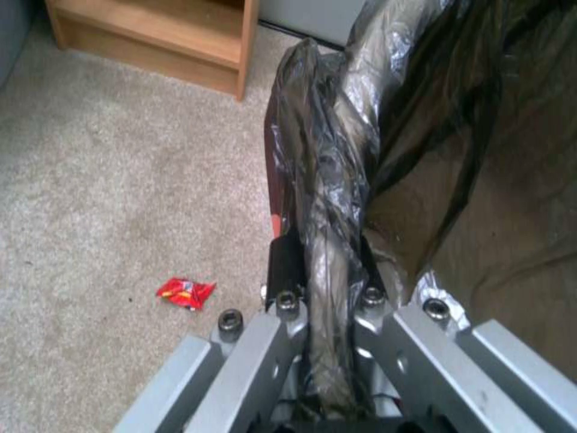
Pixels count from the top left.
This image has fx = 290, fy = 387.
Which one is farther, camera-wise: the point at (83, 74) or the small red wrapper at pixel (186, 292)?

The point at (83, 74).

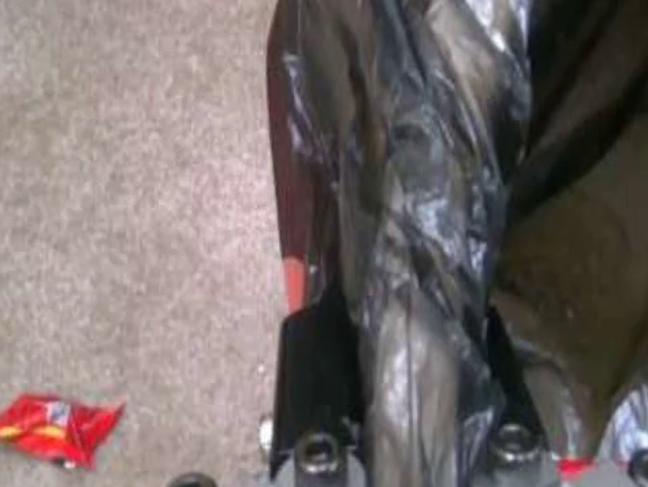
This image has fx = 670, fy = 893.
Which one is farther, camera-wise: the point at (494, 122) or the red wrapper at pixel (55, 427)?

The red wrapper at pixel (55, 427).

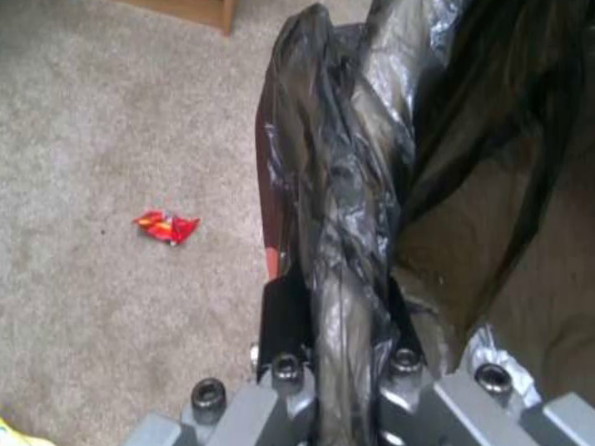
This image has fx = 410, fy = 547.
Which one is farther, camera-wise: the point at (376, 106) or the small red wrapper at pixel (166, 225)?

The small red wrapper at pixel (166, 225).

